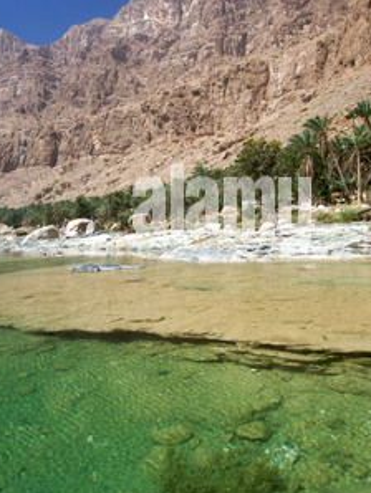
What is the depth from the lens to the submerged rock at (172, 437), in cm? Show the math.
Edges: (152, 440), (192, 431)
Real span across the line of sight ~ 26.0 cm
Span in the image = sqrt((192 - 152)**2 + (440 - 431)**2) = 41 px
Focal length ~ 370 px
Depth = focal length * real span / span in the image = 370 * 26.0 / 41 = 234.6 cm
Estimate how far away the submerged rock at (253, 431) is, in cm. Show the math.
Edges: (234, 431), (271, 431)
Real span across the line of sight ~ 23.3 cm
Span in the image = 271 - 234 = 37 px
Depth = focal length * real span / span in the image = 370 * 23.3 / 37 = 233.0 cm
